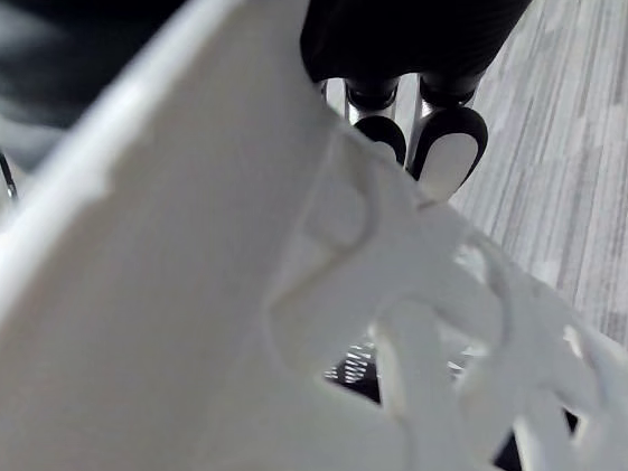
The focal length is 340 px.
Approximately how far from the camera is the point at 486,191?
0.84 meters

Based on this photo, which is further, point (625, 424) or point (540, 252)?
point (540, 252)

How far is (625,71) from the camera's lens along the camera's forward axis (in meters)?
0.71

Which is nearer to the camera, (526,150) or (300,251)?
(300,251)

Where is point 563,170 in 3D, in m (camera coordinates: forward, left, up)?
(0.704, -0.525, 0.136)

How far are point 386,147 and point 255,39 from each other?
6.0cm

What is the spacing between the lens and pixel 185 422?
0.04 meters

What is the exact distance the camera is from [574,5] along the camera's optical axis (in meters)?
0.93

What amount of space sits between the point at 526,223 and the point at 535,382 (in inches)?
29.35

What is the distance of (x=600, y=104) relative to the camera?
2.349 feet

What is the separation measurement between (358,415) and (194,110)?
0.05 metres

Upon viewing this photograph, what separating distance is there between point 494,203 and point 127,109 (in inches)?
35.22

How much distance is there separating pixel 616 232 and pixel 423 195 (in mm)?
697

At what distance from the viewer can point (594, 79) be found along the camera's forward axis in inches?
29.89

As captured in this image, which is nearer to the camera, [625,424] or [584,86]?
[625,424]

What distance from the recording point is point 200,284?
44mm

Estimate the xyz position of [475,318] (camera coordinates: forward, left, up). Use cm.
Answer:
(5.9, -2.9, -1.5)

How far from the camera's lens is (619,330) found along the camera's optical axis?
47.9 cm

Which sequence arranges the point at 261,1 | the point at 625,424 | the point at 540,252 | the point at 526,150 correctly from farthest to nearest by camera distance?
the point at 526,150 → the point at 540,252 → the point at 625,424 → the point at 261,1

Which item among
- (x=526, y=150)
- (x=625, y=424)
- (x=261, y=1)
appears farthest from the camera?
(x=526, y=150)

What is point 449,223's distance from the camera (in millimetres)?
64

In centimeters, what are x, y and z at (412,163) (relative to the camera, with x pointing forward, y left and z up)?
(10.1, -2.9, 2.1)

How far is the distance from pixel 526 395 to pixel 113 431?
66 millimetres
